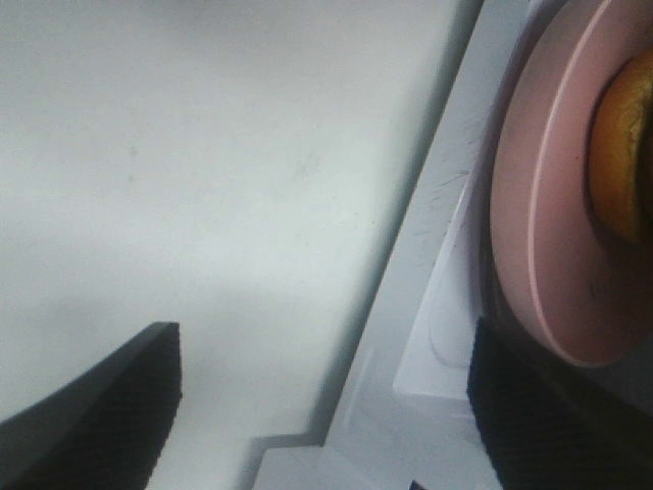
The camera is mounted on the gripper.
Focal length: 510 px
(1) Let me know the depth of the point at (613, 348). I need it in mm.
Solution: Approx. 281mm
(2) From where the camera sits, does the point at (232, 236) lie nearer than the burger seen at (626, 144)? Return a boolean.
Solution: True
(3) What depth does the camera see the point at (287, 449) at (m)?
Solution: Approx. 0.234m
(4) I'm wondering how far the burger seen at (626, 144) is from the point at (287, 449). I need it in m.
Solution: Approx. 0.223m
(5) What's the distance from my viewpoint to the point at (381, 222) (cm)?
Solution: Approx. 27.1cm
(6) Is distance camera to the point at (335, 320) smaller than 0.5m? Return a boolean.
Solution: True
